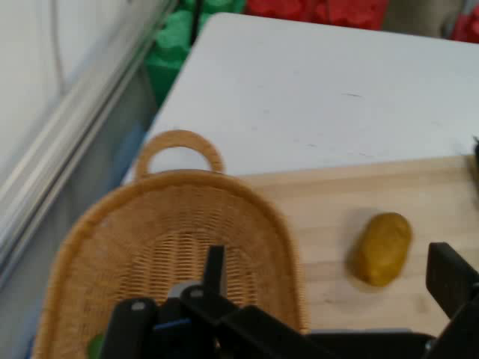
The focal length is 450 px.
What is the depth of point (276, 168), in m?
0.653
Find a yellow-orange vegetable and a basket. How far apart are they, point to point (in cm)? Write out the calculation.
Yellow-orange vegetable: pixel (384, 249), depth ≈ 49.9 cm
Basket: pixel (172, 232), depth ≈ 57.1 cm
Offset in the image plane ≈ 24.4 cm
Depth offset = 57.1 - 49.9 = 7.2 cm
Total distance = sqrt(offset in the image plane^2 + depth offset^2) = sqrt(24.4^2 + 7.2^2) = 25.4 cm
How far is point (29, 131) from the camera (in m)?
0.675
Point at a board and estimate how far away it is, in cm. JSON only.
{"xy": [337, 209], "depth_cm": 59.4}
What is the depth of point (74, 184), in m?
0.772
